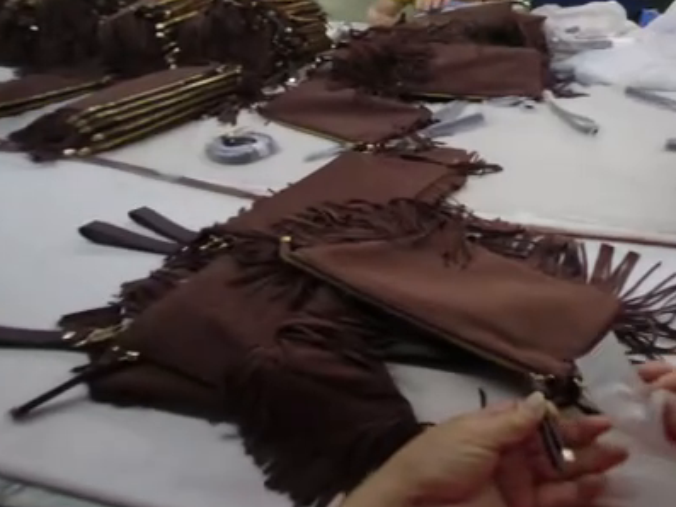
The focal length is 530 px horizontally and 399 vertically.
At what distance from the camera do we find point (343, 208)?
0.625 metres

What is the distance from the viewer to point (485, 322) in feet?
1.463

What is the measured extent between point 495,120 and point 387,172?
0.975ft

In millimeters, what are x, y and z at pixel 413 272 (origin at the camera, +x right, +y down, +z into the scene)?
(71, 24, 503)

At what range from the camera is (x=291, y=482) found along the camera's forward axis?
0.433 metres

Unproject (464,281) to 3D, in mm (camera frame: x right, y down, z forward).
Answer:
(114, 34, 481)

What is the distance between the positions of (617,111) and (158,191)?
78.2cm

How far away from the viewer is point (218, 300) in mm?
535

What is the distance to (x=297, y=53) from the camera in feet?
3.879

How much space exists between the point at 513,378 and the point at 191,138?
0.767 m

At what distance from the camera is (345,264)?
1.705 feet

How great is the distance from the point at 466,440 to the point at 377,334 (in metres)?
0.146

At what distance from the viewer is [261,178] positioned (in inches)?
31.59

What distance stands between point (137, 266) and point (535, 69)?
81.5 centimetres

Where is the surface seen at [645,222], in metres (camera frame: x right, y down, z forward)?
(0.372, -0.043, 0.586)

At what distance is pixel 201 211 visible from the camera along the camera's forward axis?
75.1 cm

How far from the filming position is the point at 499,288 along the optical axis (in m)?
0.469
